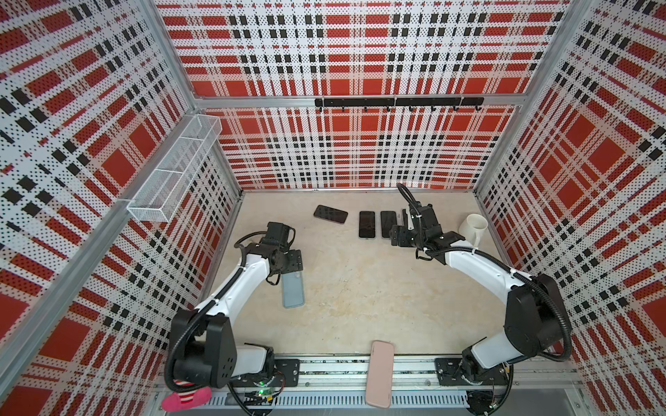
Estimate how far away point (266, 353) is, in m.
0.654
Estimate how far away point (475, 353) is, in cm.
64.0
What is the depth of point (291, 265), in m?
0.784
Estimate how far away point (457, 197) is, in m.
1.229
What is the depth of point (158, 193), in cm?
70.6
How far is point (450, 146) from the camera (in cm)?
109.8
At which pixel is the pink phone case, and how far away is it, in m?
(381, 359), 0.759 m
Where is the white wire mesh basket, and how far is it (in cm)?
(168, 184), 72.8 cm
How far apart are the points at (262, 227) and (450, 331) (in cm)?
83.2
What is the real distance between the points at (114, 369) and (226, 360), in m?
0.420
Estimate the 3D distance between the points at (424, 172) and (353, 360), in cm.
85.7
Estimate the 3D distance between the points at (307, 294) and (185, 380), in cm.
50.7
